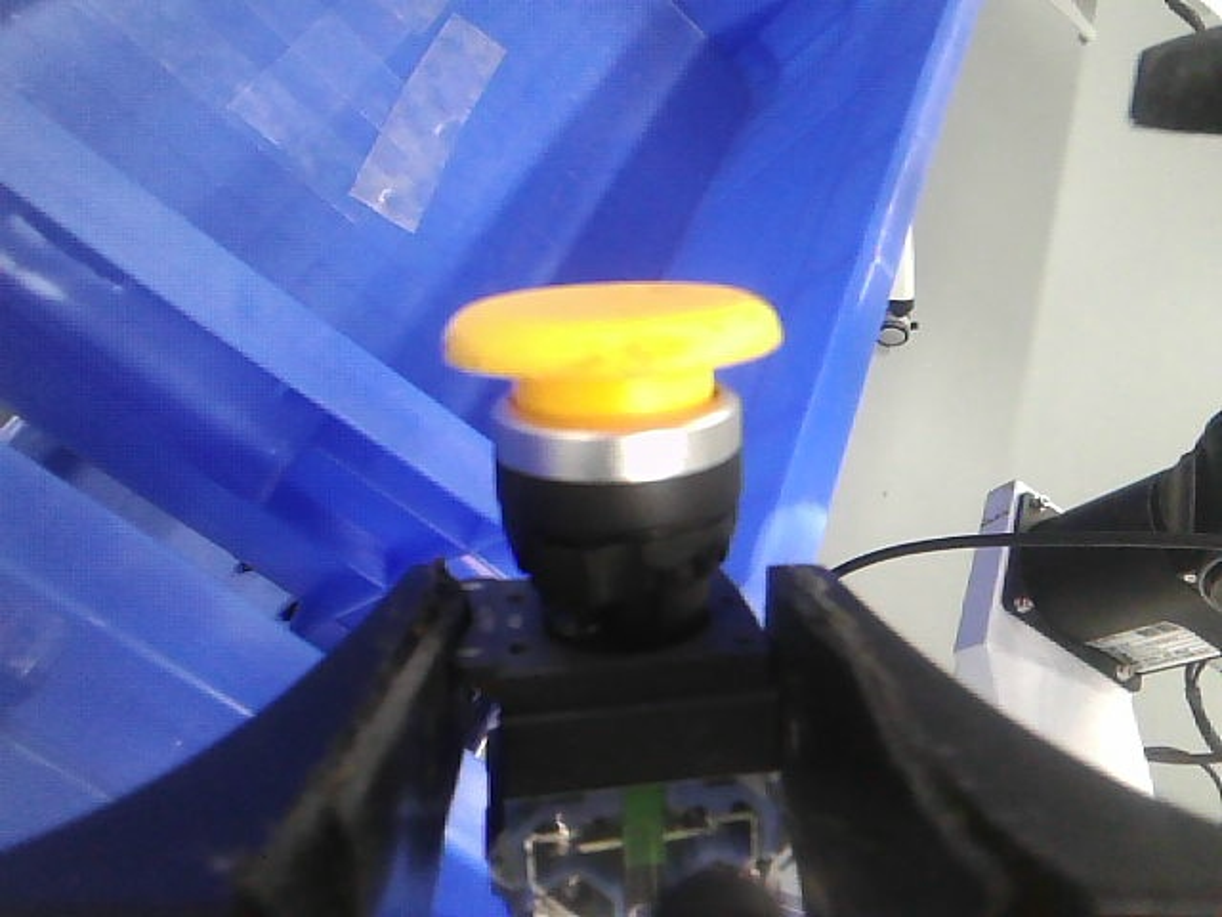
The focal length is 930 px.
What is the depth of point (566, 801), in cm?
10.5
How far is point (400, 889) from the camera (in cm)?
9.1
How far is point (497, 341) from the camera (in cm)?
9.7
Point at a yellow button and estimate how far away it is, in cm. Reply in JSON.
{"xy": [600, 354], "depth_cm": 9.3}
